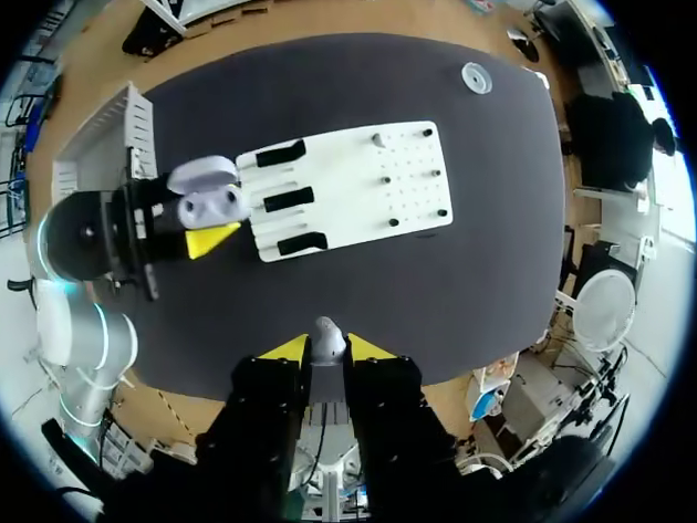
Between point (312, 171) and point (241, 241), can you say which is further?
point (241, 241)

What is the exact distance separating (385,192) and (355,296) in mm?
163

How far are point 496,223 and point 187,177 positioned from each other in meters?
0.44

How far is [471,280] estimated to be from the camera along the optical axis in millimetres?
380

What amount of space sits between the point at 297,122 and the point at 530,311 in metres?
0.62

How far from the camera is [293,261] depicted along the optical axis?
0.34m

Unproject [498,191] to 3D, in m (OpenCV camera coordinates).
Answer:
(0.266, -0.119, 0.338)

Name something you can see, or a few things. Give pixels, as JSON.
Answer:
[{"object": "white earbud", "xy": [326, 331]}]

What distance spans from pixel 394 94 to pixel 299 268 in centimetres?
30.1

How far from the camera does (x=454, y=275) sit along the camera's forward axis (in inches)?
14.66

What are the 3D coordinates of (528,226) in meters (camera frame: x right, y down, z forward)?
(0.363, -0.067, 0.364)

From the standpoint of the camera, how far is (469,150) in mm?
314

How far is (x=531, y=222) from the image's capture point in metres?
0.36

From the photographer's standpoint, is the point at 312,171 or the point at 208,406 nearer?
the point at 312,171

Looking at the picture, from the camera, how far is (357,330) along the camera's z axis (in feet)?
1.26

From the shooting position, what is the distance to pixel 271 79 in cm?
25.3

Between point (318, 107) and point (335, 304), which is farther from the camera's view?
point (335, 304)

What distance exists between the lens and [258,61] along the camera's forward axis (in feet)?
0.78
